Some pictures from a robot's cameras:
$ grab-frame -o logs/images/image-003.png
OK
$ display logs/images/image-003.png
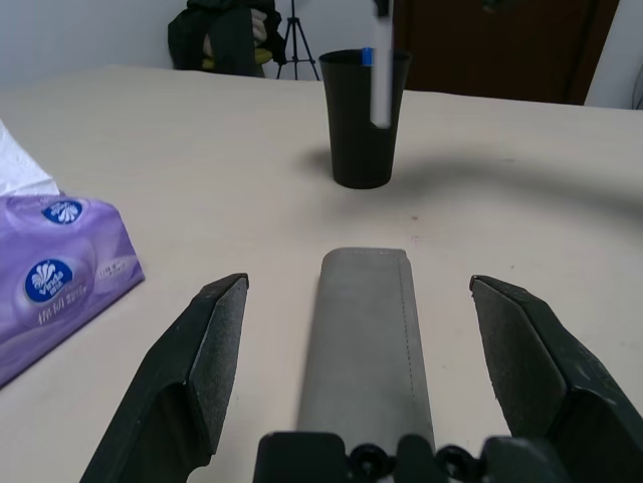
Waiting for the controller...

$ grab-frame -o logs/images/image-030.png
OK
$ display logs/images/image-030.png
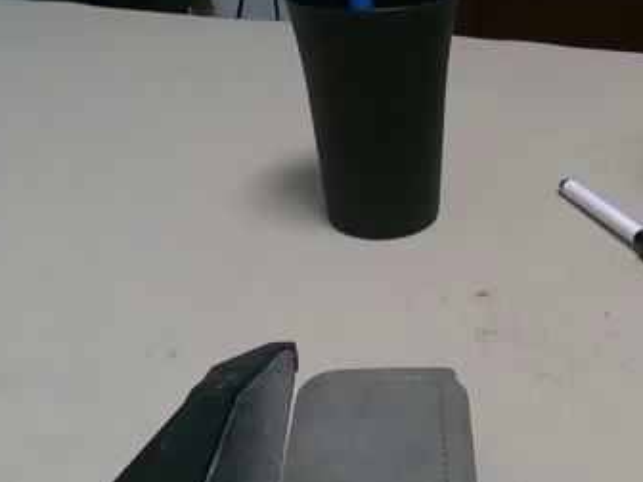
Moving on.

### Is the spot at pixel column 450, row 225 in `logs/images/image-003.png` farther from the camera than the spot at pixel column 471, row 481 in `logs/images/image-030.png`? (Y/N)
Y

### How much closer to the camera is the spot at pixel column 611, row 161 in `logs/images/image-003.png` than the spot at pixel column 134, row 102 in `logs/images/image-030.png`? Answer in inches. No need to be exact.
7

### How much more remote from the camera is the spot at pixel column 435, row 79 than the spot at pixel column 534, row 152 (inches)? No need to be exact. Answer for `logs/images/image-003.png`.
65

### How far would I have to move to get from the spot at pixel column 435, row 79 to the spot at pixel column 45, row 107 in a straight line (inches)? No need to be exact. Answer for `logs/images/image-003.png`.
75

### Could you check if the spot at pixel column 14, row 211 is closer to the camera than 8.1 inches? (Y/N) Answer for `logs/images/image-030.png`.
N

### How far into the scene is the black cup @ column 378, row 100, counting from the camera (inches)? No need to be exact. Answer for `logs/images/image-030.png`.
13

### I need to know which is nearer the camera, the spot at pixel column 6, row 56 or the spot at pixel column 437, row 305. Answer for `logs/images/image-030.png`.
spot at pixel column 437, row 305

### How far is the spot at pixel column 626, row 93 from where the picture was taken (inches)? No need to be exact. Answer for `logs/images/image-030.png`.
22

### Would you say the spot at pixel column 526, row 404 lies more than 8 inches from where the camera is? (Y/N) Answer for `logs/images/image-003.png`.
N

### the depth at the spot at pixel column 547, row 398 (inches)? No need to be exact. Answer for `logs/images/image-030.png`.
10

